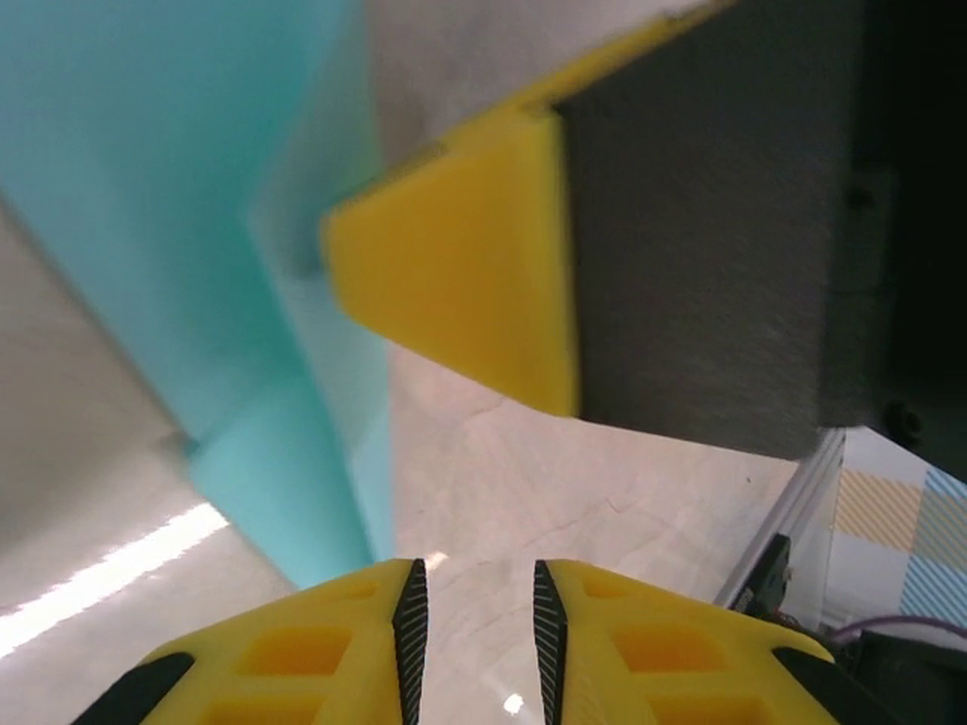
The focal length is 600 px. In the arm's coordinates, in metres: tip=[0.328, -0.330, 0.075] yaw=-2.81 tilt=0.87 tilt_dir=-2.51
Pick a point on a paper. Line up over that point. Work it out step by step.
Paper: pixel (153, 198)
Spot straight below the gripper: (287, 491)
Offset right in the picture ≈ -0.022 m
Offset up in the picture ≈ 0.060 m
Picture right, in the arm's axes = (cos(yaw), sin(yaw)) = (cos(-2.81), sin(-2.81)) = (-0.946, -0.326)
Picture up, in the arm's axes = (-sin(yaw), cos(yaw)) = (0.326, -0.946)
Move = offset right × picture right + offset up × picture up = -0.022 × (-0.946, -0.326) + 0.060 × (0.326, -0.946) = (0.040, -0.050) m
Target = tip + move = (0.328, -0.330) + (0.040, -0.050) = (0.368, -0.380) m
Length of the move = √(0.040² + (-0.050)²) = 0.064 m
Lined up before the move (within 0.02 m)? 0.064 ≥ 0.02, so no
